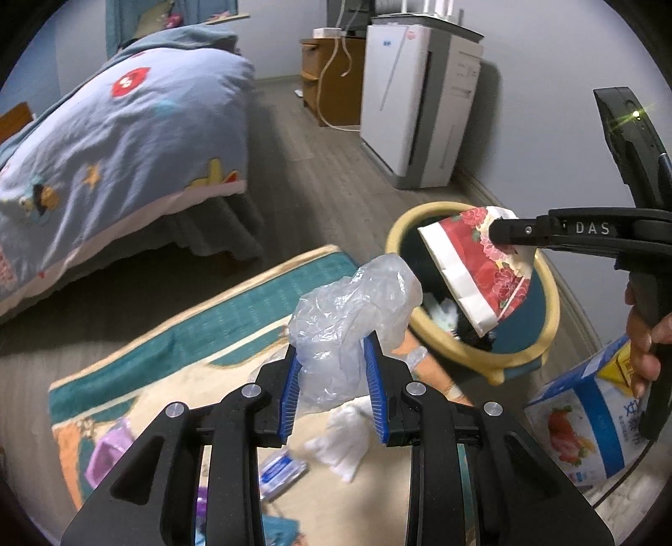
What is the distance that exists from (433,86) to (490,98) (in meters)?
0.23

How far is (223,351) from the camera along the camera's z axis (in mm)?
248

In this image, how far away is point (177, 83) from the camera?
0.762 ft

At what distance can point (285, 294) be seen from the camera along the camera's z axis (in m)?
0.29

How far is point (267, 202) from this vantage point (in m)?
0.77

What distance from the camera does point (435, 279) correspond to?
467mm

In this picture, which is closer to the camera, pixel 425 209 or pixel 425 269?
pixel 425 209

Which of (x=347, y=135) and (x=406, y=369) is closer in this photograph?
(x=406, y=369)

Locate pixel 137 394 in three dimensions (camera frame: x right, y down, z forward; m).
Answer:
(-0.224, 0.132, 0.205)

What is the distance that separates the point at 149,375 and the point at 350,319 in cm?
25.1

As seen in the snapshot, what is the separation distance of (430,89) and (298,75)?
2418mm

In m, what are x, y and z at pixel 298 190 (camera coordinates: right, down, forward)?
(-0.126, -0.289, 0.816)

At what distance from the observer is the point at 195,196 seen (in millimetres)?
315

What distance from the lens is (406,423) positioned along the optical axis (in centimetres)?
6.4

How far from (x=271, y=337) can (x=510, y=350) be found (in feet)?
1.16

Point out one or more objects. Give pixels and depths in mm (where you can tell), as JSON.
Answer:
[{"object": "rug", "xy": [235, 311], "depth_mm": 275}, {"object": "clear bag", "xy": [353, 311]}]

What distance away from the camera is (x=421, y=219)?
34.7 centimetres

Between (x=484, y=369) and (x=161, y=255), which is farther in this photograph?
(x=161, y=255)
